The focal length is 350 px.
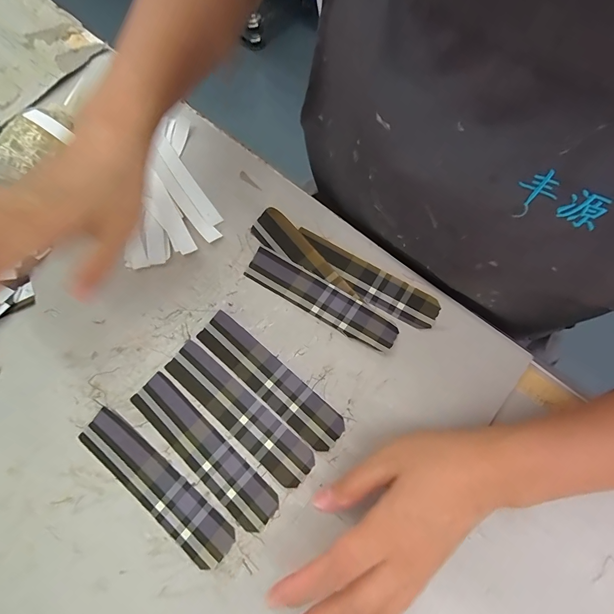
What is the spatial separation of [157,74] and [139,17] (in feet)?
0.150

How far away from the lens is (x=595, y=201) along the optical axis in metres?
0.153

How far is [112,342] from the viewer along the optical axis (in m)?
0.307

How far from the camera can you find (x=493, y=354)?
0.907ft

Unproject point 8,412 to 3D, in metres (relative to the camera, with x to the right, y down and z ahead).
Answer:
(-0.240, 0.085, 0.295)

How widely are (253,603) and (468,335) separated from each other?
248 millimetres

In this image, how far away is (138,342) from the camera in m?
0.306

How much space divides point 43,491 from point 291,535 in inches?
7.35

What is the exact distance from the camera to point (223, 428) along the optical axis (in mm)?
280

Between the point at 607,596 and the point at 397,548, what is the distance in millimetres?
163

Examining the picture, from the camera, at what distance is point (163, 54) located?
0.828 ft

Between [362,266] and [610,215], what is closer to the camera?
[610,215]

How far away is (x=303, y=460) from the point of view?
0.882ft

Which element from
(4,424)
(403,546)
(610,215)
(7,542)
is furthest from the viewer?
(4,424)

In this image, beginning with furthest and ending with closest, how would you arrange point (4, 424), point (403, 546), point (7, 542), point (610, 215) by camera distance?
point (4, 424)
point (7, 542)
point (403, 546)
point (610, 215)

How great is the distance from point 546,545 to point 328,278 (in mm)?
252

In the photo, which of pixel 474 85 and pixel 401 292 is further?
pixel 401 292

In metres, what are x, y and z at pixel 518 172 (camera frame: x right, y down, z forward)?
(0.106, -0.067, 0.169)

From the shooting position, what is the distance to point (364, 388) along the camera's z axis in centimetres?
28.1

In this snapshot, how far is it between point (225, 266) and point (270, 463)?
0.170 meters

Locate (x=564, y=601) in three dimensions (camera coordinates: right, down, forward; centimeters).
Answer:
(17.2, 19.6, 23.0)

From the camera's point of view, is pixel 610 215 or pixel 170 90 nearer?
pixel 610 215

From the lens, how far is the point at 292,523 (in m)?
0.258
